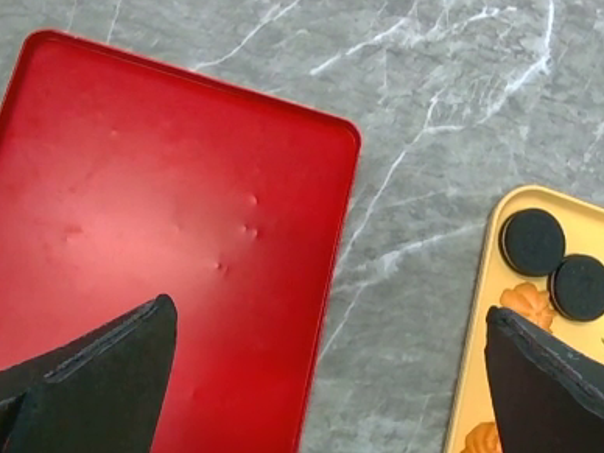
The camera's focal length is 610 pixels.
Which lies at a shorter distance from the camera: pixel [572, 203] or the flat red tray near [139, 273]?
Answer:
the flat red tray near [139, 273]
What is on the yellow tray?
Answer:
Two round black pieces that look like cookies and some orange pieces are on the yellow tray.
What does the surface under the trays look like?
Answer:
It is a grey marble-look surface with white veins.
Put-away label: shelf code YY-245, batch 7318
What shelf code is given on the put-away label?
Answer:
YY-245
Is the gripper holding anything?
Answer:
No, its dark jaws are apart with nothing held between them.
